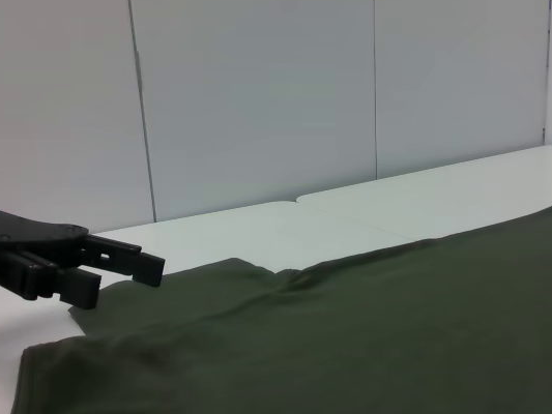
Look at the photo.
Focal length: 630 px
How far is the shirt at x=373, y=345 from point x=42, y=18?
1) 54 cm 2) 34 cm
1)
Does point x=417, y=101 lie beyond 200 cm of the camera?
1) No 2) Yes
1)
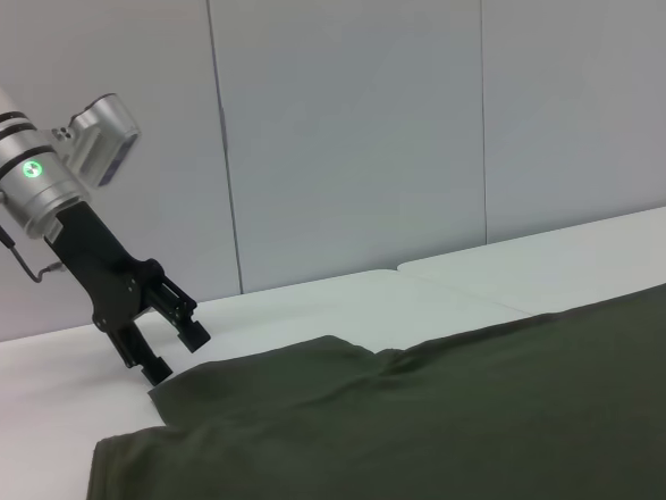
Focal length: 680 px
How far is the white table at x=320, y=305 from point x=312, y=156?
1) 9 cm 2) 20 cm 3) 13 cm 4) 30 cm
2)
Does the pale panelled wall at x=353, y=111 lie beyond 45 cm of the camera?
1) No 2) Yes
2)
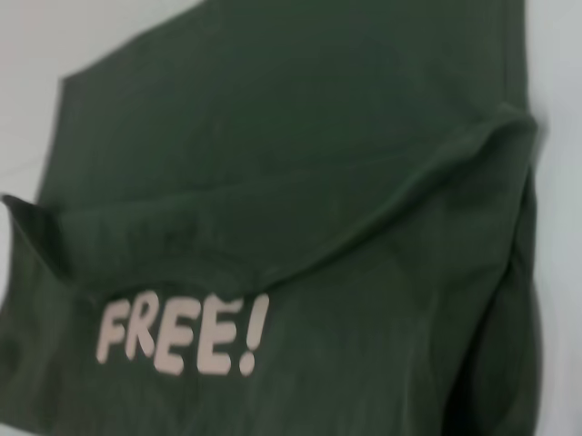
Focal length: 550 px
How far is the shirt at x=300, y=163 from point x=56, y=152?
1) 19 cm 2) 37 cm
2)
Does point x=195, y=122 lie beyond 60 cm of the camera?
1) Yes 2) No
2)
